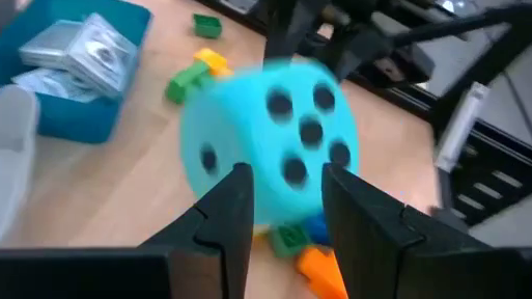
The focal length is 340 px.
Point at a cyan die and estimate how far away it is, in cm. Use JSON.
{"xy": [270, 120], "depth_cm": 16.1}
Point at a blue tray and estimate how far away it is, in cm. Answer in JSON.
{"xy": [72, 120], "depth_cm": 31.5}
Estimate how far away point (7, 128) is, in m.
0.29
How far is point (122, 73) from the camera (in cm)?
37.1
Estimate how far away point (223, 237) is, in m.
0.06
